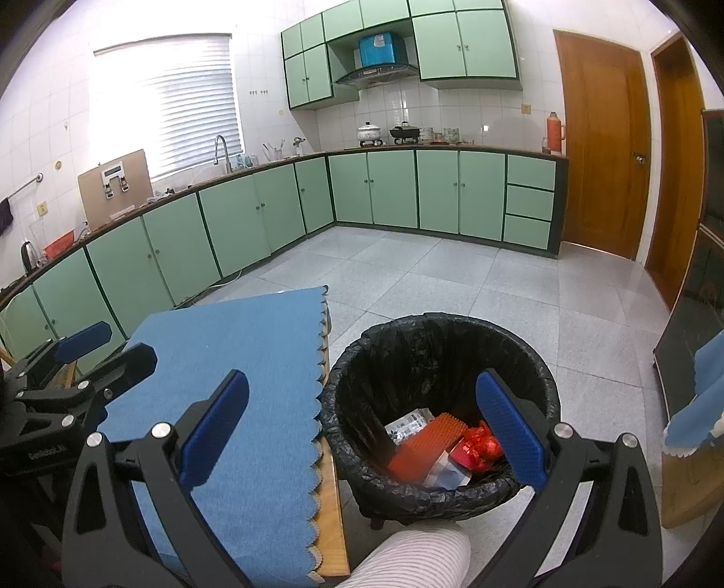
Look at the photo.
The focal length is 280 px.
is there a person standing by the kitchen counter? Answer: no, nobody is standing by the counter.
Estimate depth: the orange studded block @ <426, 441>. Answer: about 0.473 meters
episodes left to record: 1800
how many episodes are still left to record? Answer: there are 1800 episodes left to record.
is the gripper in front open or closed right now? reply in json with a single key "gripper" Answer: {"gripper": "open"}
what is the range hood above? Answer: the counter with the pots on it
how far is it the blue scalloped cloth @ <235, 358> to the red crumpled wrapper @ <482, 446> Answer: about 0.474 meters
